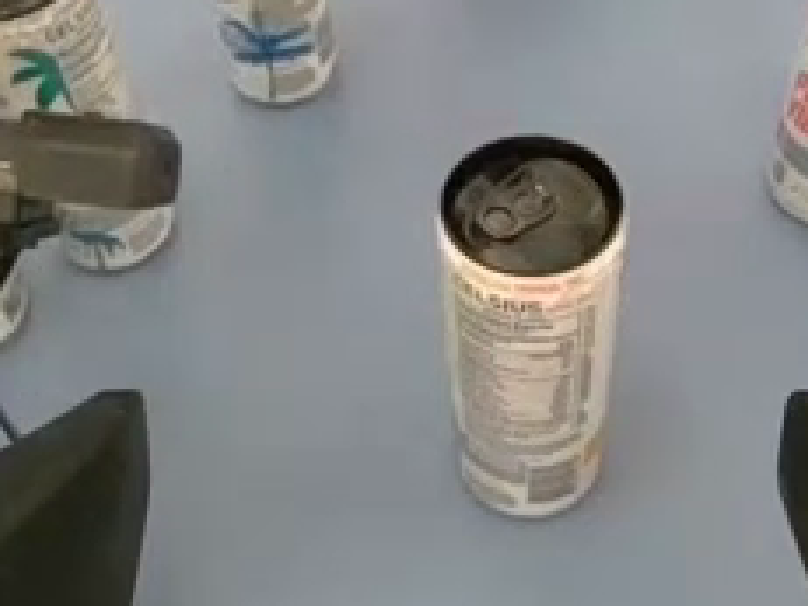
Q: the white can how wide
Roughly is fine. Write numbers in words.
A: Two inches.
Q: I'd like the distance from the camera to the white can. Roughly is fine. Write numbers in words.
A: Thirteen inches.
